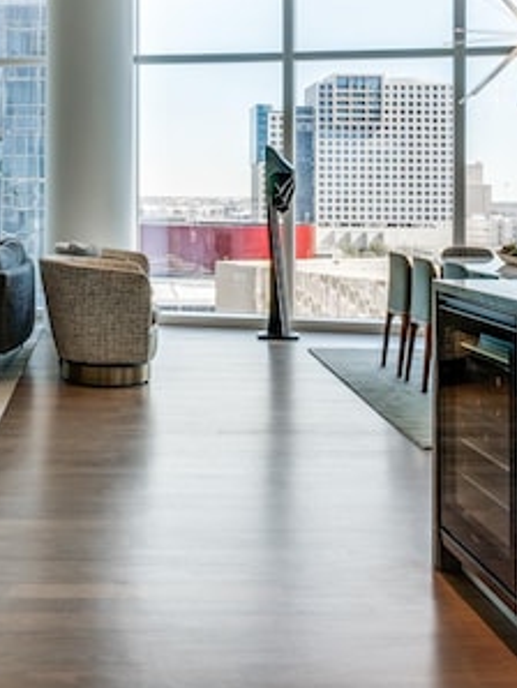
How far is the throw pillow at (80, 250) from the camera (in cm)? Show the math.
Edge pixels: (54, 247), (100, 252)
Actual span ≈ 36.6 cm
Apparent span = √((100 − 54)² + (252 − 247)²) = 46 px
Focal length ≈ 830 px
Depth = focal length × actual span ÷ apparent span = 830 × 36.6 ÷ 46 = 660.4 cm
